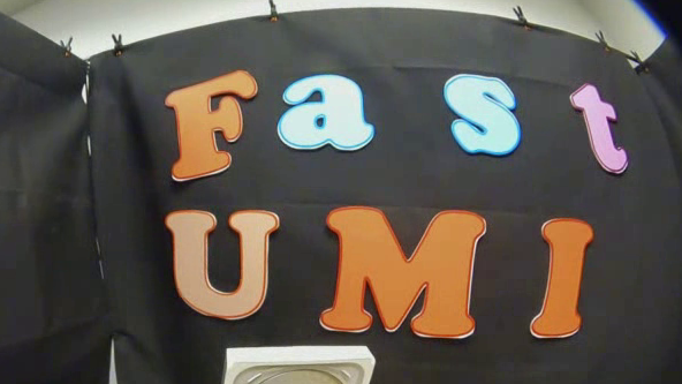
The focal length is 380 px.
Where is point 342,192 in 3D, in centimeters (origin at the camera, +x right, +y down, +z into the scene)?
(0.4, 0.0, 85.7)

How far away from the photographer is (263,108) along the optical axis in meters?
0.92

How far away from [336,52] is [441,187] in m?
0.46

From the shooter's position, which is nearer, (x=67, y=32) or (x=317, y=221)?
(x=317, y=221)

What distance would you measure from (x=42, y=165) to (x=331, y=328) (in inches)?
35.07

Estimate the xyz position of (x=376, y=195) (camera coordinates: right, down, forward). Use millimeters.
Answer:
(81, 7, 846)

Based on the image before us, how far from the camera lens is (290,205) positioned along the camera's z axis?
86.5 centimetres

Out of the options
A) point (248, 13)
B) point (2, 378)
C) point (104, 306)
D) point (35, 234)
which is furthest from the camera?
point (248, 13)

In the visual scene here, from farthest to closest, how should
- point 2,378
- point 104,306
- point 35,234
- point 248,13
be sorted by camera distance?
point 248,13, point 104,306, point 35,234, point 2,378

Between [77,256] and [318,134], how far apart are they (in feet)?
2.47

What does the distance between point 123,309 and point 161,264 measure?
20.8cm

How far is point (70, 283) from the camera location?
74.8 cm

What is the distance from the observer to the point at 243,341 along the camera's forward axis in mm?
838

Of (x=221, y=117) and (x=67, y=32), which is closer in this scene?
(x=221, y=117)

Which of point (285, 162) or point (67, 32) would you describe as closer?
point (285, 162)

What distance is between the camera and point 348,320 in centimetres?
80.2

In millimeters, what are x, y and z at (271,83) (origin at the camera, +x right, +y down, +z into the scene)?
(-159, -325, 932)

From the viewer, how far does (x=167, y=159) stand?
937 mm

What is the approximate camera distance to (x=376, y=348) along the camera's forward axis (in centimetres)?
78.6

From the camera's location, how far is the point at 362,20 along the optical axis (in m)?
0.94

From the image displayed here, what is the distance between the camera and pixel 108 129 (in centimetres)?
98.2

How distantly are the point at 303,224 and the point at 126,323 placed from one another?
25.41 inches

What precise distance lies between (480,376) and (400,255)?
15.34 inches
